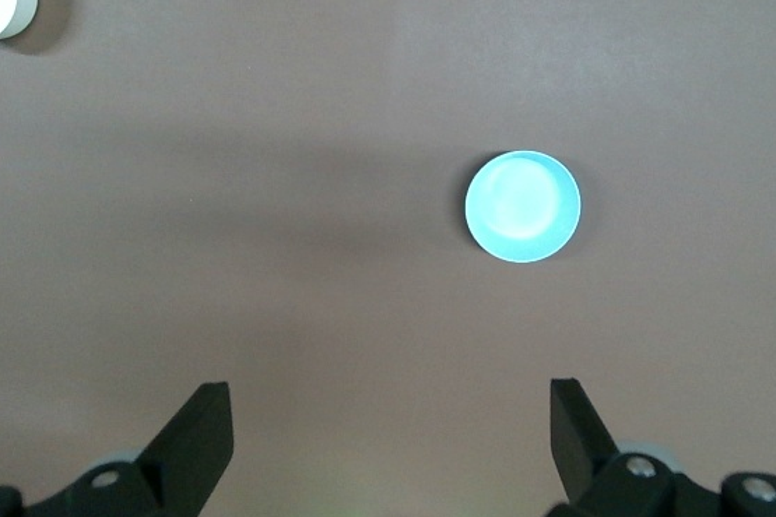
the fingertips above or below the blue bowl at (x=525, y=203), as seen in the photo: below
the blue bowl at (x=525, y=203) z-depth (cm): 59.2
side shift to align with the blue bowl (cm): right 12.2
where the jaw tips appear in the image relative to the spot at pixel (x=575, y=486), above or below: above
